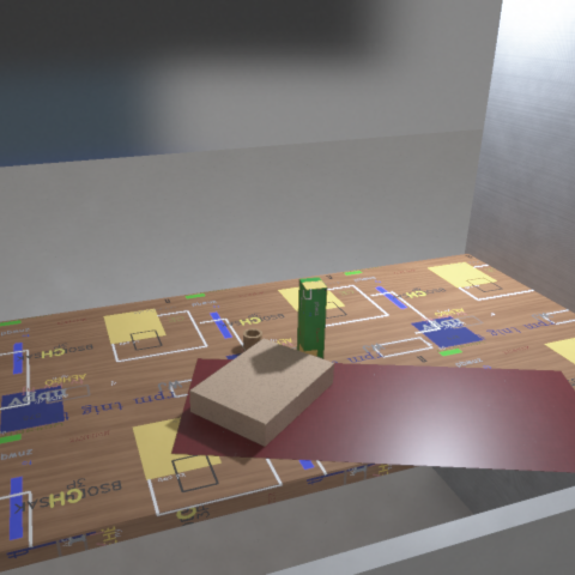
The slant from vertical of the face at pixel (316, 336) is 0 deg.
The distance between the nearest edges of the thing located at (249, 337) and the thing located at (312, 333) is 0.062 meters.
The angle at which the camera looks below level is 25 deg.
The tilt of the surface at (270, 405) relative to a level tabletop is 0 deg.
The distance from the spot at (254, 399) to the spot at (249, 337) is 0.198 meters.
